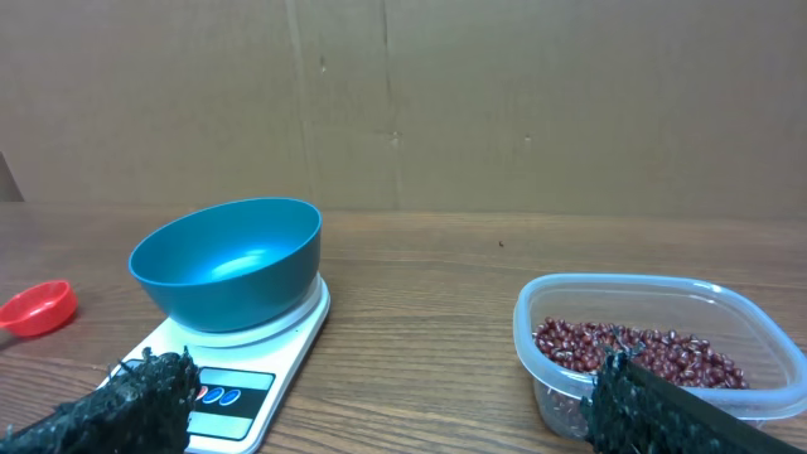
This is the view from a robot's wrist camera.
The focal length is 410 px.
Dragging the white scale near (247, 360) to the left in the image: toward the centre or away from the centre?

away from the centre

Cutting the print down the middle and keeping only the left piece, would you still have most of the blue bowl near (222, 266)?

yes

